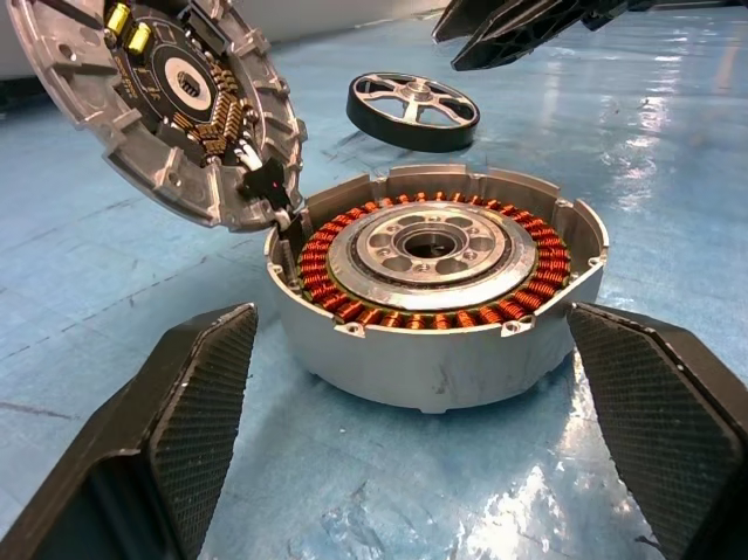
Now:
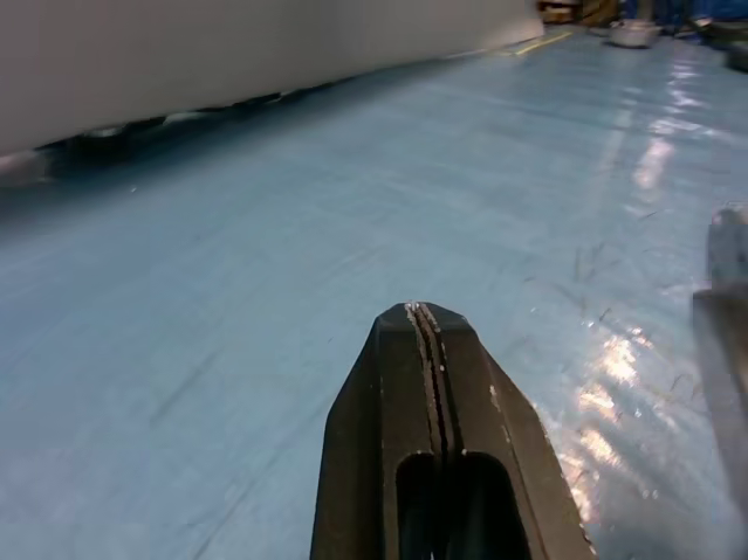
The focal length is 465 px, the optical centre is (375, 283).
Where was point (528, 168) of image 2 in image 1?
hidden
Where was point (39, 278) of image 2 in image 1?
out of view
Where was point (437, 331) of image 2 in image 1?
on the gripper
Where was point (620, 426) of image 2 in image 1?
hidden
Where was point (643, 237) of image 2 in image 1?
hidden
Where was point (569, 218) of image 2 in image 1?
hidden
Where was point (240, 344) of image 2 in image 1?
[28, 220]
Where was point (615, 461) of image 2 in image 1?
hidden
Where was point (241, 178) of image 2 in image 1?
hidden
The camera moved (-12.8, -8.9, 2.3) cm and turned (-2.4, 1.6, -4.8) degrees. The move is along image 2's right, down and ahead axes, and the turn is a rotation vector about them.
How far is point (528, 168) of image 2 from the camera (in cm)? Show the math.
Same point in image 1: hidden, so can't triangulate
Depth by eye ≈ 38.1 cm
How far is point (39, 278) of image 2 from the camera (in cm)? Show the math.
Same point in image 1: out of view, so can't triangulate
Depth by eye ≈ 25.1 cm
